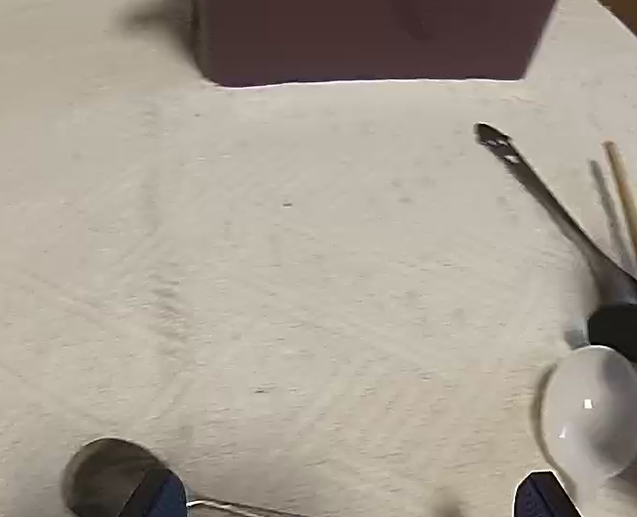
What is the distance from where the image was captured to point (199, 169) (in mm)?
223

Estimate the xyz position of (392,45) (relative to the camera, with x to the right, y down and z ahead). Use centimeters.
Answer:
(3.4, -10.2, 26.4)

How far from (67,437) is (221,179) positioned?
11.3 cm

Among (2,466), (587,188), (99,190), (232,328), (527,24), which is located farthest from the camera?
(527,24)

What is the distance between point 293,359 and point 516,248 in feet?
0.326

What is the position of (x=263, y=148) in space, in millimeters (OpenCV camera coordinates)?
(-23, -45, 234)

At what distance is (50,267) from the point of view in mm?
185

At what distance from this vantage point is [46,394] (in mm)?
156

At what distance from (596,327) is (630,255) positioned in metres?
0.066

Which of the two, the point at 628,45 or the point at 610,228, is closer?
the point at 610,228

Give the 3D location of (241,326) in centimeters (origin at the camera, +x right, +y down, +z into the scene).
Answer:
(-2.4, 2.1, 17.9)

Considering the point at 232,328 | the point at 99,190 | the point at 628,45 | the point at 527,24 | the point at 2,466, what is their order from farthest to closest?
the point at 628,45 > the point at 527,24 > the point at 99,190 > the point at 232,328 > the point at 2,466

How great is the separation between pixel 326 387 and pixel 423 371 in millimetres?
31

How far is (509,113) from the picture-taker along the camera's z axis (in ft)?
0.903

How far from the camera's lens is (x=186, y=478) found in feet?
0.478

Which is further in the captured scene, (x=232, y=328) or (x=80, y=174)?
(x=80, y=174)

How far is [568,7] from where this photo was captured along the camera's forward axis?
1.279ft

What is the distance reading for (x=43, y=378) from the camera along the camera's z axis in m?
0.159

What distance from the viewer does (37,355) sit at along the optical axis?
0.164m

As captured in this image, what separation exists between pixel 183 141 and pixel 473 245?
0.123 meters

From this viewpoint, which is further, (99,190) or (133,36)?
(133,36)

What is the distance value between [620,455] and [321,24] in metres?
0.210

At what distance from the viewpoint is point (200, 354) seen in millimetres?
171
